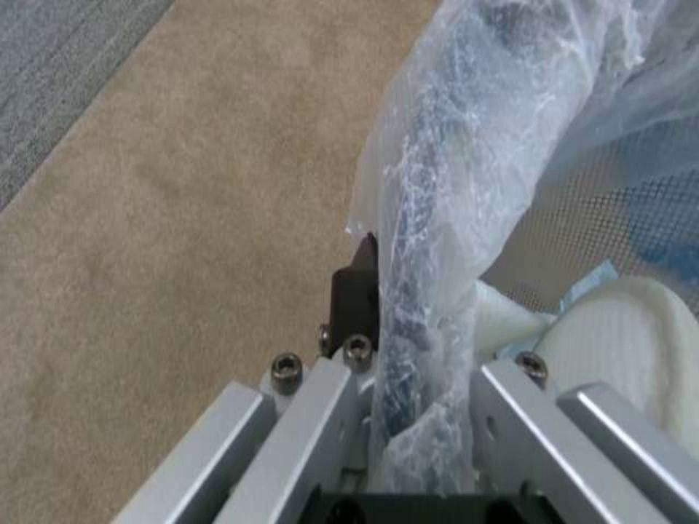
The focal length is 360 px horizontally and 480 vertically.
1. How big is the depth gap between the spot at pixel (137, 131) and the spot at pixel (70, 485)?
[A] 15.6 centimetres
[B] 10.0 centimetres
[A]
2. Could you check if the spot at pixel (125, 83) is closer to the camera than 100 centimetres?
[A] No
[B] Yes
[B]
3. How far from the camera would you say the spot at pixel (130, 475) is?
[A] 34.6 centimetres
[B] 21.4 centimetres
[A]
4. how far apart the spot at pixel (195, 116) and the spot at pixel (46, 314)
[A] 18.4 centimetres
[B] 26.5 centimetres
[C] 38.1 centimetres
[B]
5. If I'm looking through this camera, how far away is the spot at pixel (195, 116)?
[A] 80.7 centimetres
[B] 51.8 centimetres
[B]
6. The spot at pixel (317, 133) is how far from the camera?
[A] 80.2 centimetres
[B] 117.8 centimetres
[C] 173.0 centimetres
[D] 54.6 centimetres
[D]
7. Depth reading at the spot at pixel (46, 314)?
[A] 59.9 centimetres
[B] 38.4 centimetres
[B]
